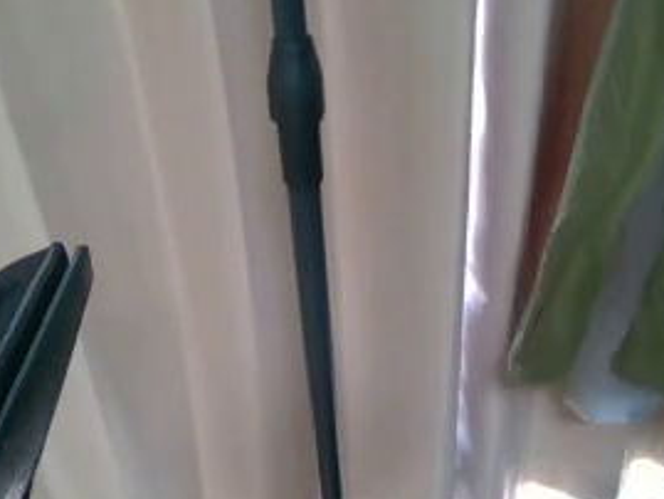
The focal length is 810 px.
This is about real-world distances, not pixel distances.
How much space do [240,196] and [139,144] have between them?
10.5cm

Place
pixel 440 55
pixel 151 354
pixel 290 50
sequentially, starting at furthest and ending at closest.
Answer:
1. pixel 151 354
2. pixel 440 55
3. pixel 290 50

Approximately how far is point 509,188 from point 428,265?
0.385 ft

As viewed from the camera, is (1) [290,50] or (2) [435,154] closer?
(1) [290,50]

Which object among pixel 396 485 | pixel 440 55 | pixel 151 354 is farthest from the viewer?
pixel 396 485

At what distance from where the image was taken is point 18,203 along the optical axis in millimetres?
704

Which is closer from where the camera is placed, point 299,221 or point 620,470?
point 299,221

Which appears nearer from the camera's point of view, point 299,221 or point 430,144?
point 299,221

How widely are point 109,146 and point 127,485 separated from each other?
44.0 cm

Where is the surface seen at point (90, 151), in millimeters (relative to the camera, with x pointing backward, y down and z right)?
(-712, -85, -215)

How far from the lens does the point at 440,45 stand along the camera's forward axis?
0.69 metres

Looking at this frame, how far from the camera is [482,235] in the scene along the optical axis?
32.05 inches

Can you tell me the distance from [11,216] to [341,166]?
1.013 feet

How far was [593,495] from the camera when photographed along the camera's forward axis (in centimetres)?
114.7

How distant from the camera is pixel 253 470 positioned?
0.99 metres

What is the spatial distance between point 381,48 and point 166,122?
201 millimetres

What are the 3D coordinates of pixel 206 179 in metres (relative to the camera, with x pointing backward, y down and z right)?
(-0.740, -0.063, -0.117)

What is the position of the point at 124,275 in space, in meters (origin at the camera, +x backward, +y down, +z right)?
(-0.797, 0.027, -0.208)

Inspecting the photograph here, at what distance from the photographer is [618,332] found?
2.767 ft

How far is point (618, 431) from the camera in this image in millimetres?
1060

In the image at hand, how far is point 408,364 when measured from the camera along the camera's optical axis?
92.4 cm

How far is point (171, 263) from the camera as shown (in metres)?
0.82

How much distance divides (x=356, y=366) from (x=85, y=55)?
0.47 meters
